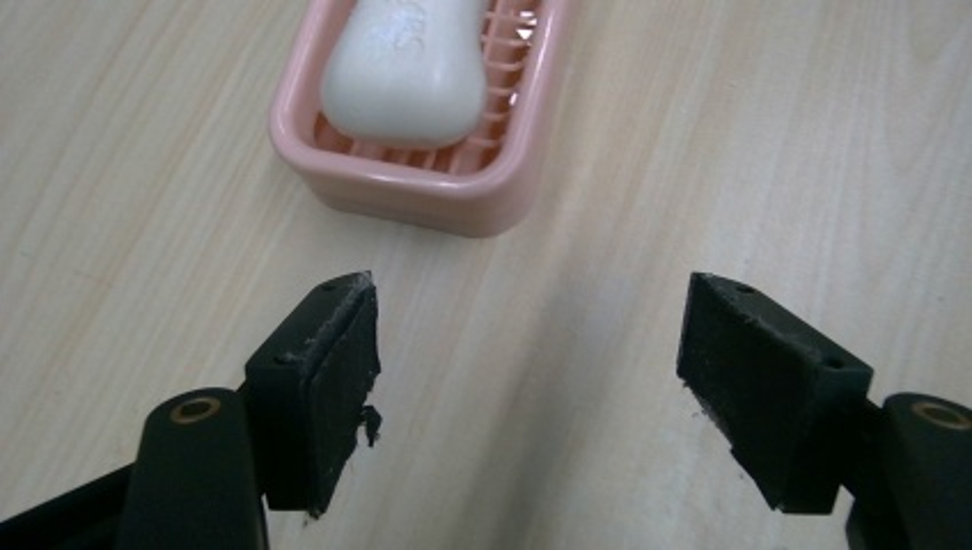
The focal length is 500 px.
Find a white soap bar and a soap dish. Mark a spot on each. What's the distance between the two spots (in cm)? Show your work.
White soap bar: at (402, 81), depth: about 13.9 cm
Soap dish: at (459, 189), depth: about 14.5 cm
Difference across the image: about 3.3 cm
Depth difference = 14.5 - 13.9 = 0.6 cm
Straight-line distance = sqrt(difference across the image^2 + depth difference^2) = sqrt(3.3^2 + 0.6^2) = 3.4 cm
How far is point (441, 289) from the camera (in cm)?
17.1
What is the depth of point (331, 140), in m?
0.166
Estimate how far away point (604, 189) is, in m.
0.174
